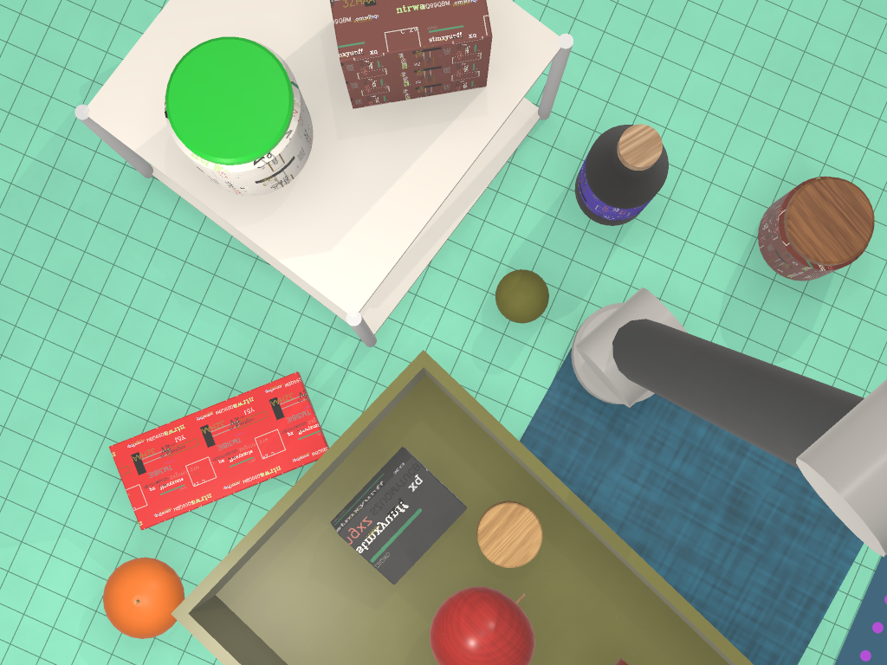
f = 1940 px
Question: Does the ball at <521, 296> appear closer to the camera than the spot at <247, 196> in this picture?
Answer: no

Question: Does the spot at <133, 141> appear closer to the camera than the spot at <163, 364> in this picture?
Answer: yes

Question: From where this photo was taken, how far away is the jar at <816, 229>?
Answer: about 1.45 metres

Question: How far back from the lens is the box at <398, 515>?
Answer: about 1.51 metres

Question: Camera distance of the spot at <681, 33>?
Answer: about 1.58 metres

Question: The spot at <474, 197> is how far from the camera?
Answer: about 1.56 metres

